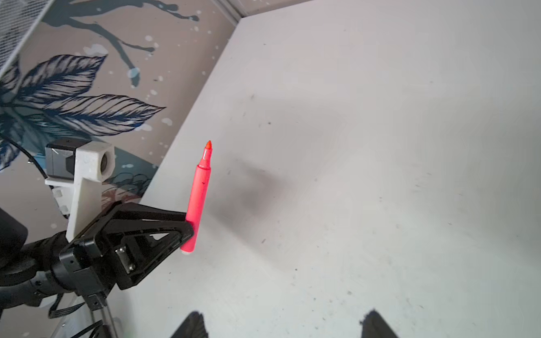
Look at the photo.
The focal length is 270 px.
In this picture, how far from the camera is point (264, 328)? Tell me briefly.
0.321 metres or so.

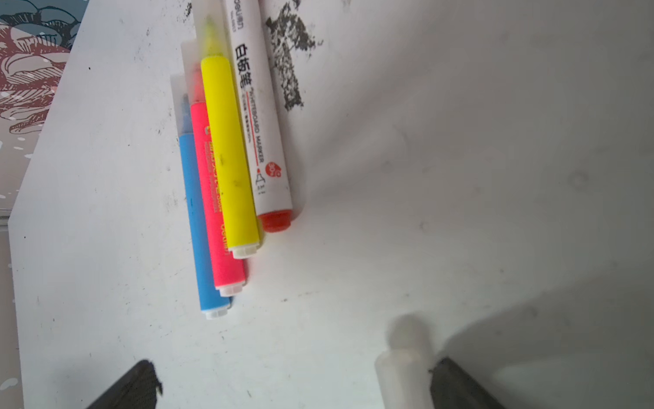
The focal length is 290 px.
In this picture, how far from the camera is point (535, 234)? Tell me briefly.
0.087 metres or so.

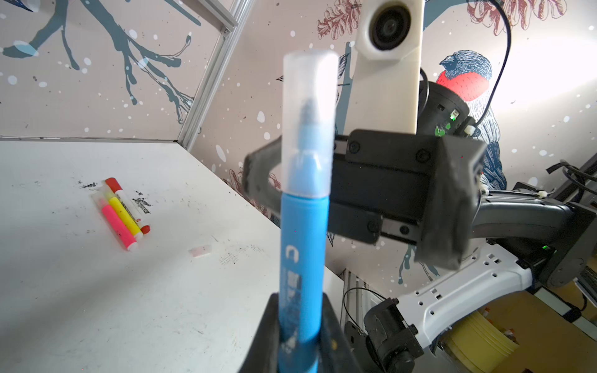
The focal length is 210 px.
In this picture, how far from the camera is point (325, 82)? Tell me briefly.
0.055 metres or so.

